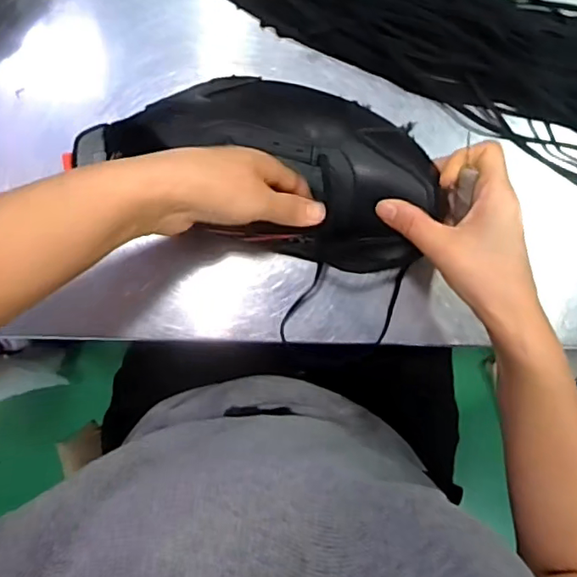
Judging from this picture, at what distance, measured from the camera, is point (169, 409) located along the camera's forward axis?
0.518 m

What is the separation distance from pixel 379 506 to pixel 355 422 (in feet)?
0.669

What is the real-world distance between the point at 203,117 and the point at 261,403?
0.263m

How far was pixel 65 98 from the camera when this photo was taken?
1.492 ft

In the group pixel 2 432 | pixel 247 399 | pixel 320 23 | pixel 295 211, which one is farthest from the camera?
pixel 2 432

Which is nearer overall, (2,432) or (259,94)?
(259,94)

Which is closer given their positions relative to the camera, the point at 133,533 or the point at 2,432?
the point at 133,533

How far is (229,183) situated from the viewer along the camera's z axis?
0.323m

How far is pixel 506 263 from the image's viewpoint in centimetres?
34.7

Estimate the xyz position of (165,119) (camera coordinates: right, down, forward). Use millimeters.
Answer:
(-79, -109, 355)

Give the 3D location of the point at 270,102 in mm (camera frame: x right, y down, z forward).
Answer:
(-13, -131, 387)

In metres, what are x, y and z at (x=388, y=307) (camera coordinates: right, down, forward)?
(0.085, 0.016, 0.468)

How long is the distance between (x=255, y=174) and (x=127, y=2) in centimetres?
22.8

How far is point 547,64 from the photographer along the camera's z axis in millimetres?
455

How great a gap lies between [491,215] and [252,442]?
0.706 ft

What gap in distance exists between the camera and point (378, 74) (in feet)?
1.518

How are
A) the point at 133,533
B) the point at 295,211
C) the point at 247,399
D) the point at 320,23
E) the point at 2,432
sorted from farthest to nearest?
1. the point at 2,432
2. the point at 247,399
3. the point at 320,23
4. the point at 295,211
5. the point at 133,533

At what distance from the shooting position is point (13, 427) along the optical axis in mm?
1252

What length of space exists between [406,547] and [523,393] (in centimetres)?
14.8

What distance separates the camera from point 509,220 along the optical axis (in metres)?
0.345

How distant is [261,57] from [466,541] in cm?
38.7

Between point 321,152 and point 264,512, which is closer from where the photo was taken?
point 264,512

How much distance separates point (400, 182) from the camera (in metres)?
0.369
